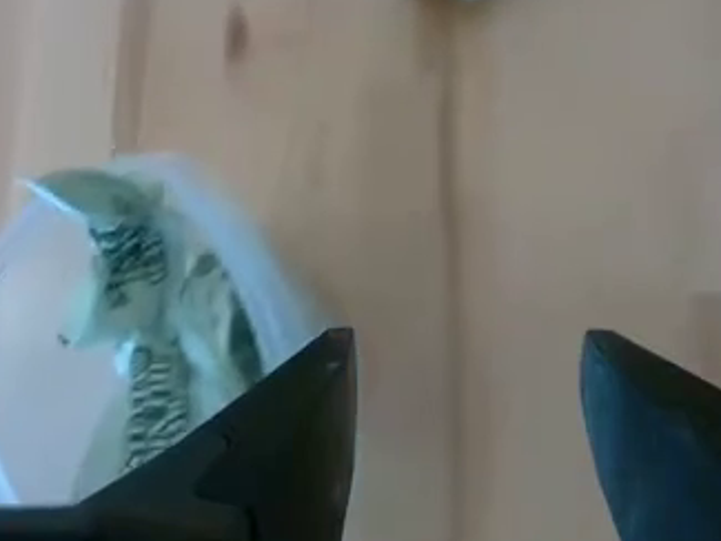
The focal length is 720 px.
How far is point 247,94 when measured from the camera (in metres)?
0.224

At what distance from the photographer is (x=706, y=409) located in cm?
7.6

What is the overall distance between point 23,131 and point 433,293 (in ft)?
0.541

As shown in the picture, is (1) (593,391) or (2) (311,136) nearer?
(1) (593,391)

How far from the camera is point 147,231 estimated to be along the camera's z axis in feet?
0.566

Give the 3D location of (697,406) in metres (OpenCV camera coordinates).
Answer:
(0.037, 0.015, 0.077)

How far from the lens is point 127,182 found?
6.42 inches

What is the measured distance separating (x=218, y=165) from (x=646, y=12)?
0.131 m

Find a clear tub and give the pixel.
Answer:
(100, 360)

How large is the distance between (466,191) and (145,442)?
0.343 feet

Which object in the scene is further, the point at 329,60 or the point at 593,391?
the point at 329,60

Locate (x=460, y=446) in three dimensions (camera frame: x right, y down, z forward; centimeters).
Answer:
(2.6, 4.5, 18.6)

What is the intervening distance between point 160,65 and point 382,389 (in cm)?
13.1

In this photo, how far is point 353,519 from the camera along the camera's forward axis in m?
0.195

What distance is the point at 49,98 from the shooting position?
25.7 centimetres

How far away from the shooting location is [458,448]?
186 millimetres

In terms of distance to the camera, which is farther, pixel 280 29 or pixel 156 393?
pixel 280 29

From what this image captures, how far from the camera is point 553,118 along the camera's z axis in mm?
185
